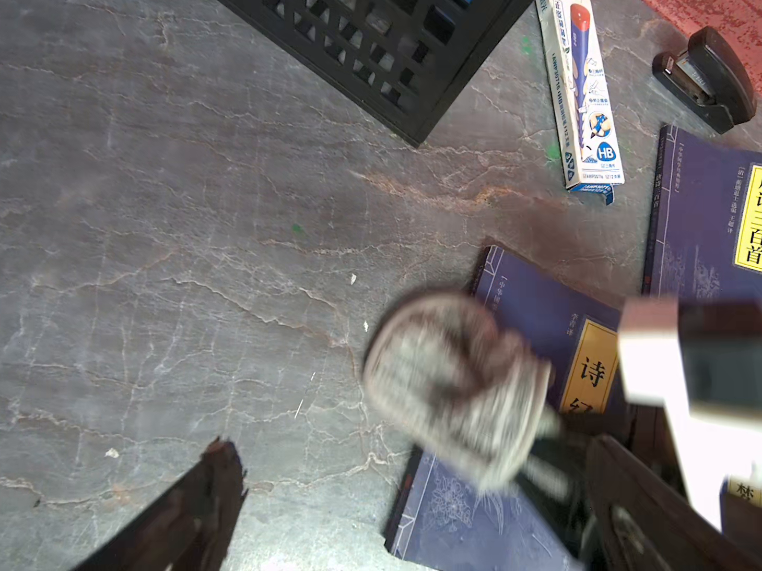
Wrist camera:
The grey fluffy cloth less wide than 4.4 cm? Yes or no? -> No.
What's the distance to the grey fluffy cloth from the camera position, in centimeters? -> 19.9
